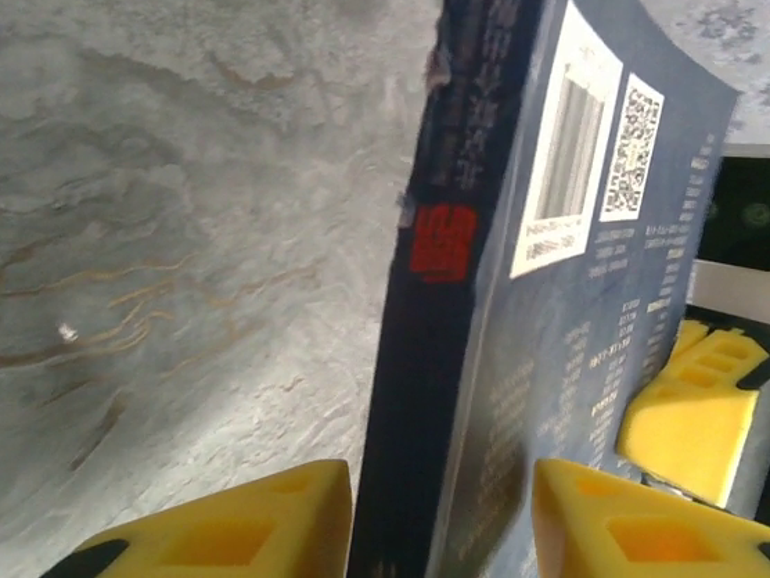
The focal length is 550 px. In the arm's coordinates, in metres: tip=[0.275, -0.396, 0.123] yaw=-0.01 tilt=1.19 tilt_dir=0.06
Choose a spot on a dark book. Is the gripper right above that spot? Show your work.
Dark book: at (572, 130)
Going straight down, the gripper lands at: (34, 368)
Error right in the picture ≈ 0.008 m
Error up in the picture ≈ 0.059 m
Picture right, in the arm's axes = (cos(yaw), sin(yaw)) = (cos(-0.01), sin(-0.01)) = (1.000, -0.010)
Picture up, in the arm's axes = (-sin(yaw), cos(yaw)) = (0.010, 1.000)
Move = error right × picture right + error up × picture up = 0.008 × (1.000, -0.010) + 0.059 × (0.010, 1.000) = (0.009, 0.059) m
Target = tip + move = (0.275, -0.396) + (0.009, 0.059) = (0.284, -0.337) m
Length of the move = √(0.009² + 0.059²) = 0.060 m
Lined up (within 0.02 m)? 0.060 ≥ 0.02, so no
